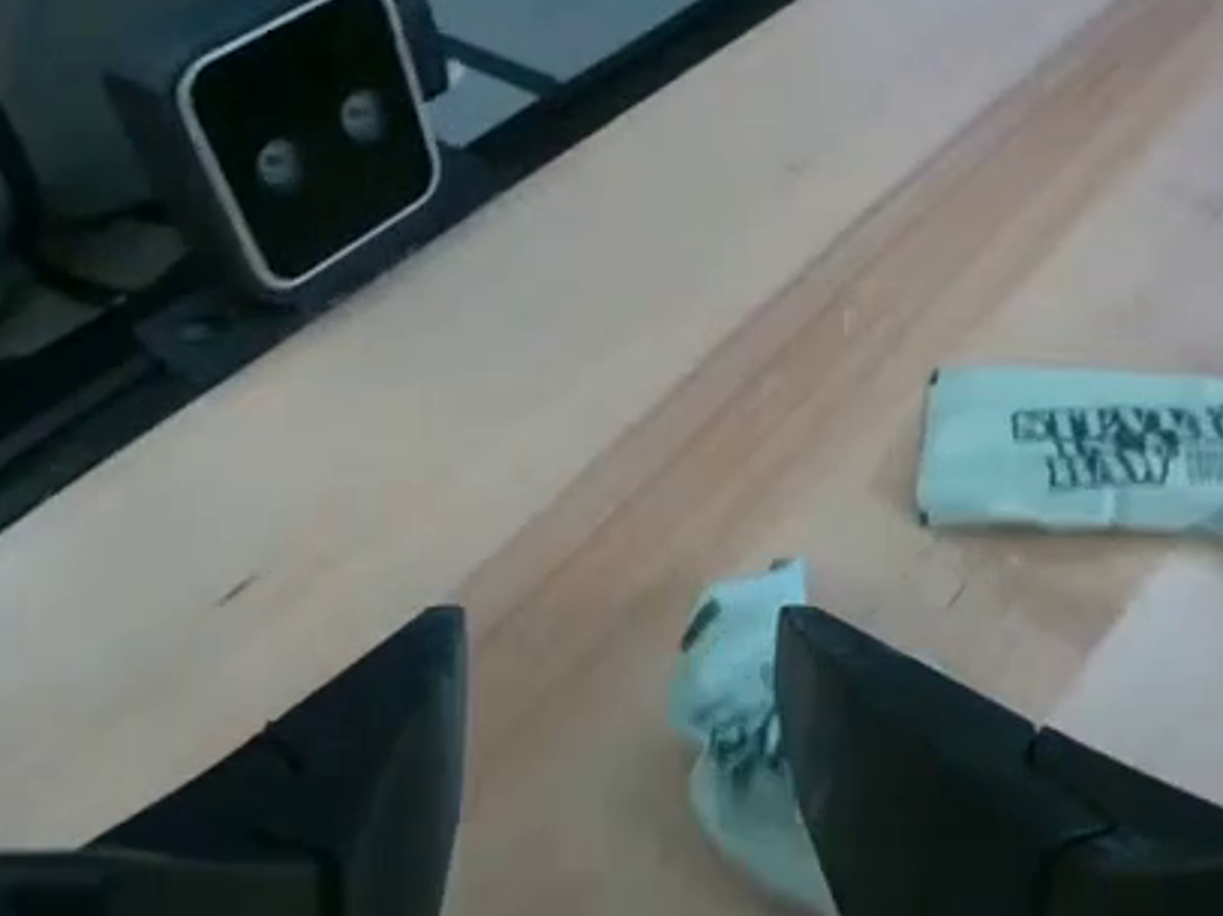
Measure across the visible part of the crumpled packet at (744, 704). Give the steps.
Actual span ≈ 3.6 cm
Endpoints: (734, 578), (758, 880)
Span in the image = √((758 − 734)² + (880 − 578)²) = 303 px
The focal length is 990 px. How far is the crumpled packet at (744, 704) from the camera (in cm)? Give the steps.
Depth = focal length × actual span ÷ span in the image = 990 × 3.6 ÷ 303 = 11.8 cm
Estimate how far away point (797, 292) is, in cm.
17.8
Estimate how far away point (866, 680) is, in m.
0.086
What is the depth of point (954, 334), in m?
0.167
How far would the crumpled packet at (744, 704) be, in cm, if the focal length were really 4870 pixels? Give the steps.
Depth = focal length × actual span ÷ span in the image = 4870 × 3.6 ÷ 303 = 57.9 cm
